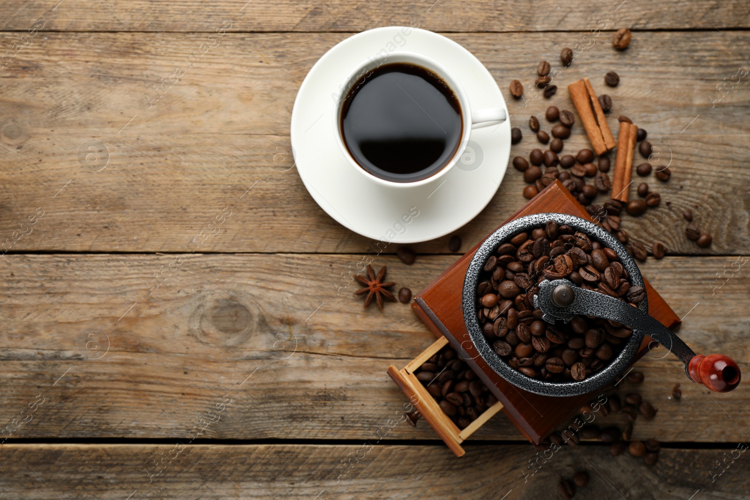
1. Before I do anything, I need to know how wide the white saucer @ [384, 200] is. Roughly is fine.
The width of the white saucer @ [384, 200] is 15 cm.
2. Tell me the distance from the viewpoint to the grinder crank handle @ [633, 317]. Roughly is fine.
The camera is separated from the grinder crank handle @ [633, 317] by 33 cm.
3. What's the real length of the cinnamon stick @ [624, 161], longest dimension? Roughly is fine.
The physical length of the cinnamon stick @ [624, 161] comes to roughly 6 cm.
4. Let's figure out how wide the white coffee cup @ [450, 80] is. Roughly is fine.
Measured across, the white coffee cup @ [450, 80] comes to 9 cm.
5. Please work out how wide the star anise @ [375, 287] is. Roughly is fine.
The true width of the star anise @ [375, 287] is 3 cm.
